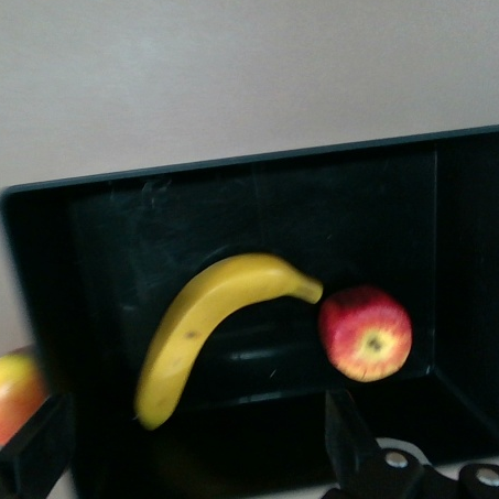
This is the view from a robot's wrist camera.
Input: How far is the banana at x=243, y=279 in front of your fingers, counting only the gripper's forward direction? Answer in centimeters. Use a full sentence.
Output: The along-axis distance from the fingertips to the banana at x=243, y=279 works out to 16.4cm.
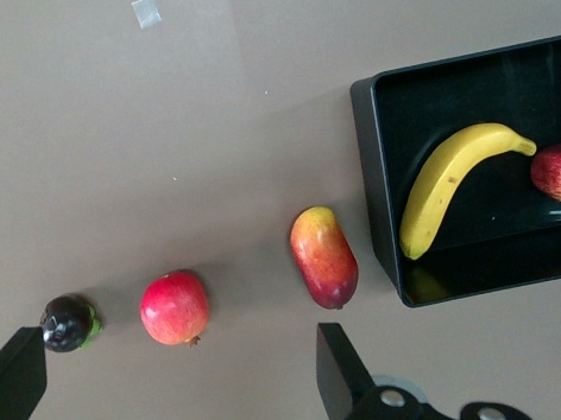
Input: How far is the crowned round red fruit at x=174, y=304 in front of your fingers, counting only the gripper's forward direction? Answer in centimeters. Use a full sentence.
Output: The along-axis distance from the fingertips to the crowned round red fruit at x=174, y=304 works out to 32.6cm.
